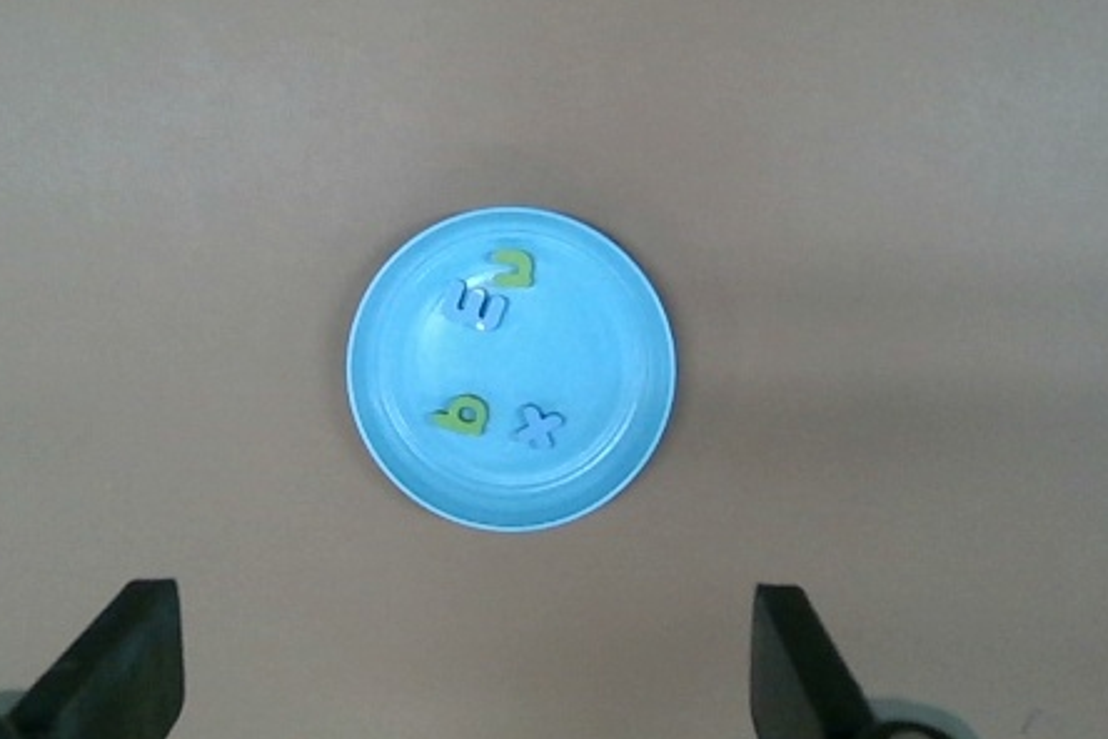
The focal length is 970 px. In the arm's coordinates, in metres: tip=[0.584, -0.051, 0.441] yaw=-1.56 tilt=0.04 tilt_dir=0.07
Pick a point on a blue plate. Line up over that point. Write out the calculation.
Blue plate: pixel (510, 350)
Where the gripper would land: (514, 340)
Gap right in the picture ≈ -0.003 m
Gap up in the picture ≈ -0.006 m
Picture right, in the arm's axes = (cos(yaw), sin(yaw)) = (cos(-1.56), sin(-1.56)) = (0.011, -1.000)
Picture up, in the arm's axes = (-sin(yaw), cos(yaw)) = (1.000, 0.011)
Move = gap right · picture right + gap up · picture up = -0.003 · (0.011, -1.000) + (-0.006) · (1.000, 0.011) = (-0.006, 0.003) m
New position = tip + move = (0.584, -0.051) + (-0.006, 0.003) = (0.578, -0.048) m
Distance to move = √((-0.006)² + 0.003²) = 0.007 m
Already lined up (within 0.02 m)? 0.007 < 0.02, so yes
